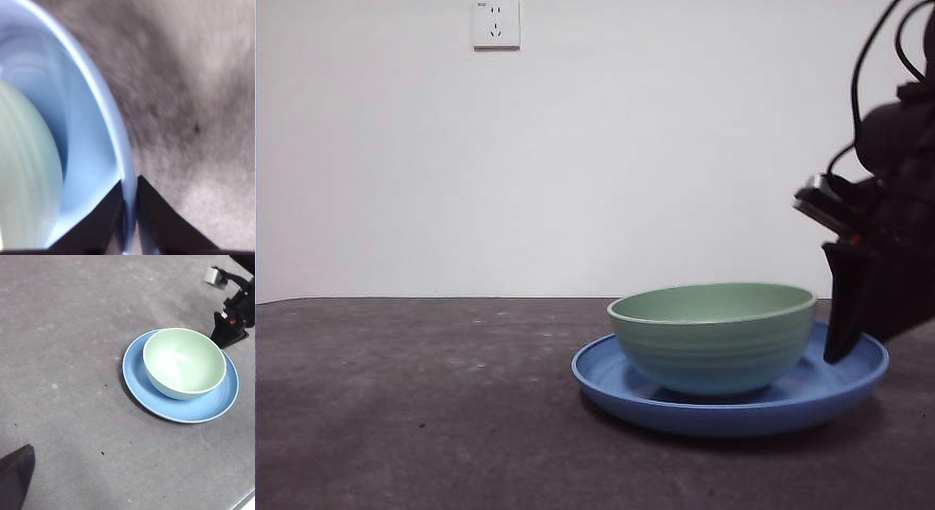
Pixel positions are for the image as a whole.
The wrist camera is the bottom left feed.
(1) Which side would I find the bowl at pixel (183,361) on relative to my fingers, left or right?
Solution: right
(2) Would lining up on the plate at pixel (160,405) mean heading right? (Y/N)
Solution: Y.
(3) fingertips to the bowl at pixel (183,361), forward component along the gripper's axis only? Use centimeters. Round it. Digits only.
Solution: 42
